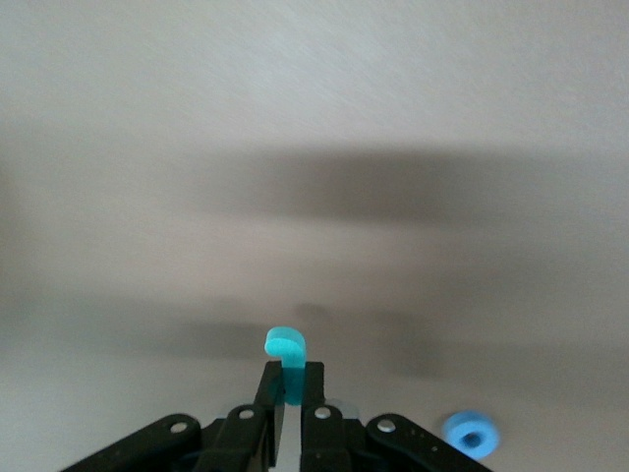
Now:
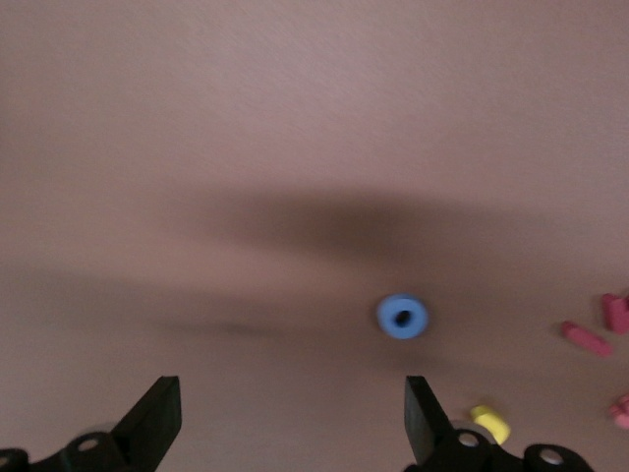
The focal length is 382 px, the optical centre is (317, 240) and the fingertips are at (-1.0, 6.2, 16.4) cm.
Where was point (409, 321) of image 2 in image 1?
[479, 442]
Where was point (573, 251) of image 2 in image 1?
out of view
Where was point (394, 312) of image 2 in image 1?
[462, 435]
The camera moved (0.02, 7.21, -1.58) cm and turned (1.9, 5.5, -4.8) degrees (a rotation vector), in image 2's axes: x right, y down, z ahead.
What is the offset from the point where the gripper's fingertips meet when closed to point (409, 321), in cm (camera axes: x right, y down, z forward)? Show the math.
In image 1: (479, 442)
Lens distortion: small
With the camera's turn undone = (479, 442) rotated by (-1.9, -5.5, 4.8) degrees = (422, 463)
Disparity in y = 463 - 321 = 142 px
Pixels from centre = 463 - 240 = 223 px
Depth = (focal length * move down - pixels from centre * move ahead) / disparity = (382 * 7.21 - 223 * (-1.58)) / 142 = (2754.22 - (-352.34)) / 142 = 3106.56 / 142 = 21.9 cm
Right of the camera = (x - centre x) * depth / focal length = (409 - 317) * 21.9 / 382 = 5.3 cm
Down from the camera = (y - centre y) * depth / focal length = (321 - 240) * 21.9 / 382 = 4.6 cm
From the fingertips = (right, down, depth) - fingertips = (5.3, 4.6, 21.9) - (-1.0, 6.2, 16.4) = (6.3, -1.6, 5.5) cm
If I closed now, would that point be between the fingertips? no
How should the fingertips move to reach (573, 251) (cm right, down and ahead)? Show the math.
In image 1: out of view, so can't triangulate
Depth ~ 20.8 cm
Right of the camera ~ 14.1 cm
Down from the camera ~ 0.6 cm
From the fingertips = (right, down, depth) - fingertips = (14.1, 0.6, 20.8) - (-1.0, 6.2, 16.4) = (15.1, -5.6, 4.4) cm
If I closed now, would that point be between the fingertips? no
